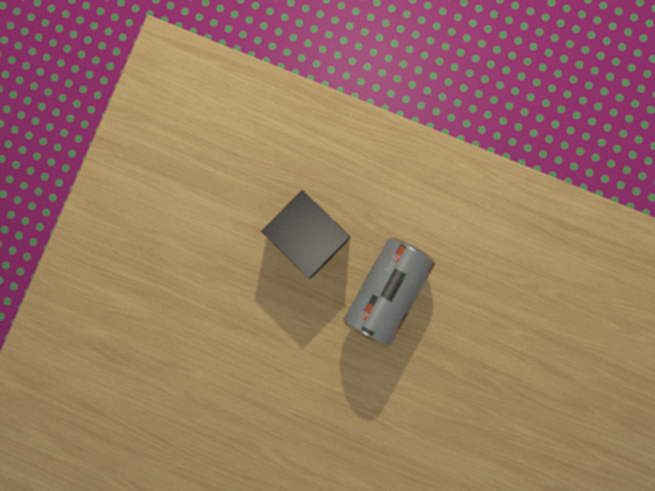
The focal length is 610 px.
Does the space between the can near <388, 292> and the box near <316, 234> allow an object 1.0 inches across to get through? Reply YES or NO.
YES
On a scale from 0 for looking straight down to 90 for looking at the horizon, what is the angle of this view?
4°
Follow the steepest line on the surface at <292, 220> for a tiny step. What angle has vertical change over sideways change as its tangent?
0°
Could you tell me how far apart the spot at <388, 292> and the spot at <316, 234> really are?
4.3 inches
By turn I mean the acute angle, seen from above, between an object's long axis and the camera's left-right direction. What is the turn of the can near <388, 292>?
61°
